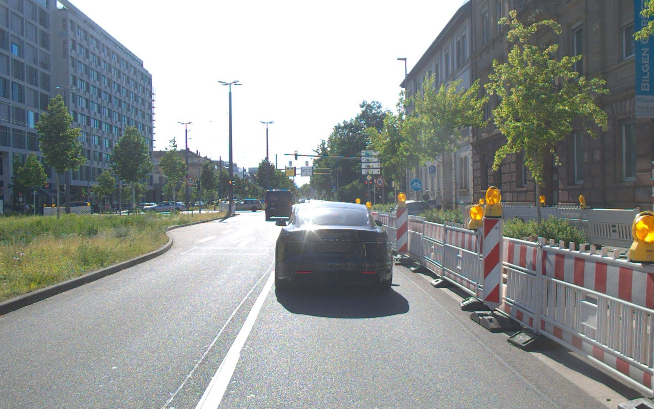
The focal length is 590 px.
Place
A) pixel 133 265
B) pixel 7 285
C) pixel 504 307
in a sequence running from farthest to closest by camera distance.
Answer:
pixel 133 265 → pixel 7 285 → pixel 504 307

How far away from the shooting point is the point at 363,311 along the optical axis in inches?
324

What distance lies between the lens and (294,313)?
313 inches

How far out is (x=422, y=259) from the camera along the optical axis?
42.8 feet

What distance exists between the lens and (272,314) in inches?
312

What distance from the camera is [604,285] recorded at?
201 inches

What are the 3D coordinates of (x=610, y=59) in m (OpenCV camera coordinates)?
(9.23, -4.51, 19.03)

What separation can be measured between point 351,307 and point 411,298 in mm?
1154

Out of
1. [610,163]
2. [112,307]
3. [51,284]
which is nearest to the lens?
[112,307]

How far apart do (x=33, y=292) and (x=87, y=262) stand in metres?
3.71

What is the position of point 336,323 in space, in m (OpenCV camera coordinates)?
(0.12, 1.40, 7.32)

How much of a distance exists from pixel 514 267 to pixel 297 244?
333cm

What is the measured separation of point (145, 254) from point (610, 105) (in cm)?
1487

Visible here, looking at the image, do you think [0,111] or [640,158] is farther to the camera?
[0,111]

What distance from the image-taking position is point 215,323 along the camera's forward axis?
731 centimetres

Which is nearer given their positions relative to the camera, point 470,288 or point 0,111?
point 470,288

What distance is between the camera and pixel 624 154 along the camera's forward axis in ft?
60.8

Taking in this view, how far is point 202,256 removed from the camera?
1568 centimetres

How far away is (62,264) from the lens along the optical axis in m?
12.3

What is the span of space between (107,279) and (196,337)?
5064 mm

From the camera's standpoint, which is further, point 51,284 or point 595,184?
point 595,184

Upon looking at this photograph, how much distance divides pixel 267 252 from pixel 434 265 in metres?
6.28

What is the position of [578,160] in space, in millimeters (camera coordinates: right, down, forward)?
(9389, -1539, 21837)
